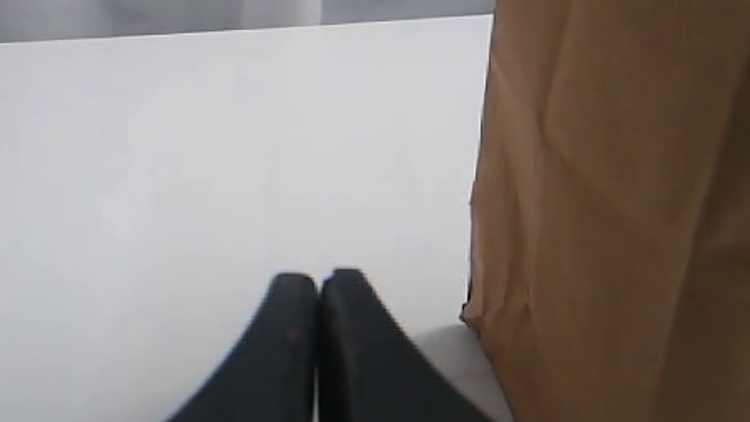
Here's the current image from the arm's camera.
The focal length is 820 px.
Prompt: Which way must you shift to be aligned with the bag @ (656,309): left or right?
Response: right

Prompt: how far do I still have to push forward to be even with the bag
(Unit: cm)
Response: approx. 7.9 centimetres

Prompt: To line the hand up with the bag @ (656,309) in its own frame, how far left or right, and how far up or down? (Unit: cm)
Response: 8.5 centimetres to the right, then 4.0 centimetres down

